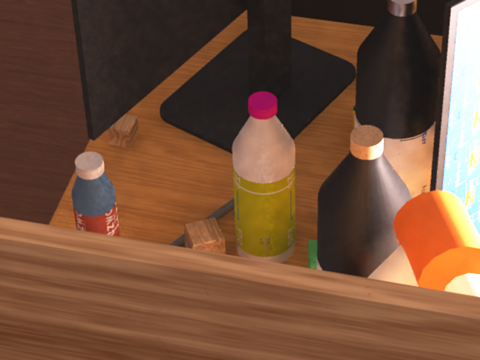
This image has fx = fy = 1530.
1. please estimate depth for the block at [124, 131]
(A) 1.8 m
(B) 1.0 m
(A)
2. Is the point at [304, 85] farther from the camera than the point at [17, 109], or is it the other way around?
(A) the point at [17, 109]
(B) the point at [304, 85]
(A)
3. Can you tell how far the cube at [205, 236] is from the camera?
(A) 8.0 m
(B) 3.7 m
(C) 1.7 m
(C)
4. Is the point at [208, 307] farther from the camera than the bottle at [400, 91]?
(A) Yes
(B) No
(B)
